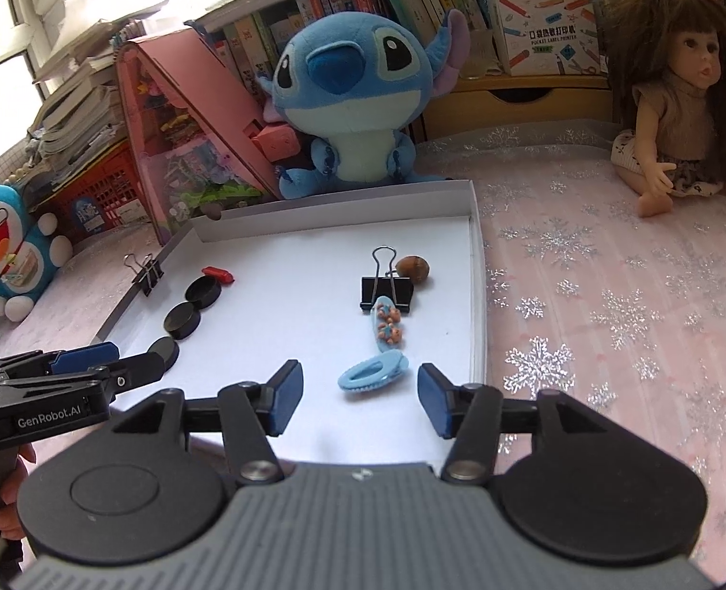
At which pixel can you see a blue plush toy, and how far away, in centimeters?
(353, 93), 25.5 centimeters

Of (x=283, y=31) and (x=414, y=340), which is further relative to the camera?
(x=283, y=31)

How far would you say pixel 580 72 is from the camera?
29.1cm

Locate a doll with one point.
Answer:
[677, 98]

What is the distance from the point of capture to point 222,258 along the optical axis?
339 millimetres

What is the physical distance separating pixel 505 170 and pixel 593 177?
9.6 centimetres

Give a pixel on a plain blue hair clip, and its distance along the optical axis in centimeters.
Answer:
(372, 371), 19.6 centimeters

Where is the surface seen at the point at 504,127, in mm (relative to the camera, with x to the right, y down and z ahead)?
(158, -186, 342)

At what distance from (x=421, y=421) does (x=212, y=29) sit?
1.551 feet

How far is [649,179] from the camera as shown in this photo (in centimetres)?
22.1

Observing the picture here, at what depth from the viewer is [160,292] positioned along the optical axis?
12.57 inches

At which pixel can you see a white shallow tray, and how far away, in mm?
(330,203), 313 mm

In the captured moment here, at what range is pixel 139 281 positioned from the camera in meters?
0.298

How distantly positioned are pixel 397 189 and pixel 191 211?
239 millimetres

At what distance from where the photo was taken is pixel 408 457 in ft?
0.538

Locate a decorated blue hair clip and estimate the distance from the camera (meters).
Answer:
[388, 324], 0.214 meters

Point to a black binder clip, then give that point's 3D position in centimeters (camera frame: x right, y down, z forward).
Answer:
(385,293), at (1.5, -0.1, 23.3)

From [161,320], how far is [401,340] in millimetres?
224

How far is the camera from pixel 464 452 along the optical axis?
0.063 m

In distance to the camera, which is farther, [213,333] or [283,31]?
[283,31]

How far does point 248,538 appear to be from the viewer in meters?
0.040

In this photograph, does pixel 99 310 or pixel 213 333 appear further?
pixel 99 310

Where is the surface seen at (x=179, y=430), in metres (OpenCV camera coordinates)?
(-0.041, 0.031, 0.068)
